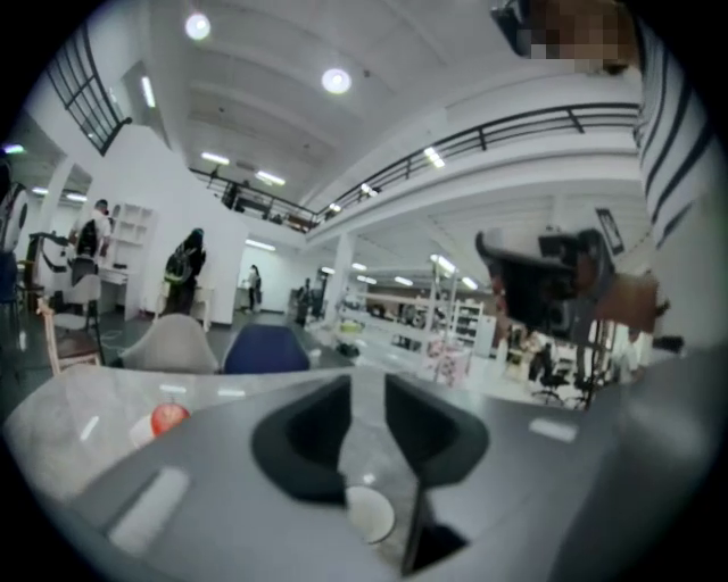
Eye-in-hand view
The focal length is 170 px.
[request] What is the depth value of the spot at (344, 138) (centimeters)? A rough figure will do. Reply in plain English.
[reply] Around 422 centimetres.
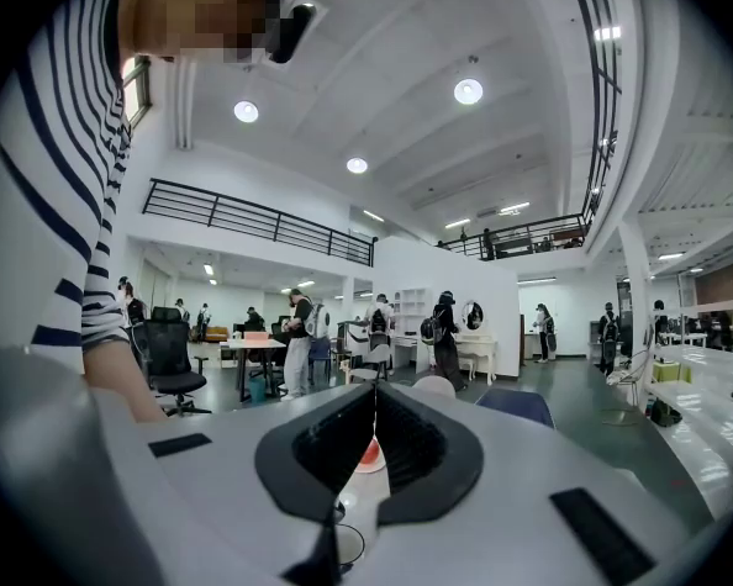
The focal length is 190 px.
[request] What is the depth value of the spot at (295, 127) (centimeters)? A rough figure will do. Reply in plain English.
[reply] Around 366 centimetres.
